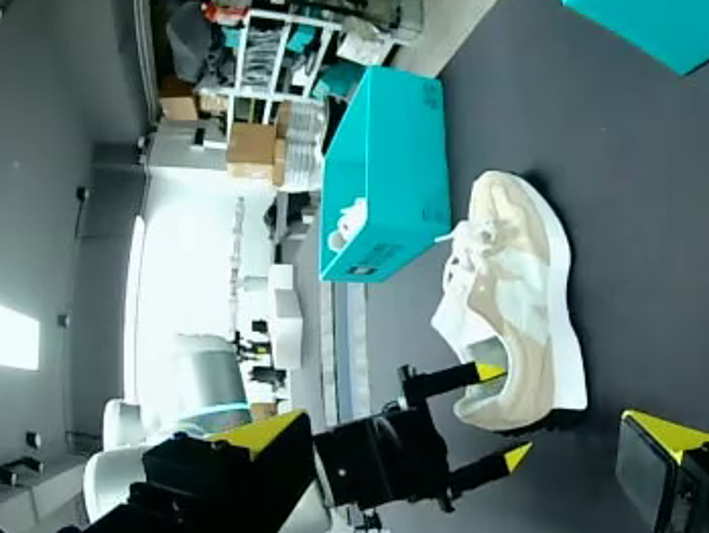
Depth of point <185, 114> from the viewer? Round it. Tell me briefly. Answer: The depth is 4.8 meters.
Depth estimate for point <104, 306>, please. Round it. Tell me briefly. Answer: 4.6 meters, roughly.
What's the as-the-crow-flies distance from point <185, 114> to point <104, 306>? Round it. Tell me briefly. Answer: That's roughly 2.5 meters.
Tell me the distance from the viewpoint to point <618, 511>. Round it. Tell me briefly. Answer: 0.3 meters from the camera.
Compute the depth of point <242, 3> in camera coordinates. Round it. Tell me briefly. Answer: 2.9 meters.
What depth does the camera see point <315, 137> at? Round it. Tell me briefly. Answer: I'd say 3.1 meters.
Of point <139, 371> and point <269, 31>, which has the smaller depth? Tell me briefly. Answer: Point <269, 31>, it seems.
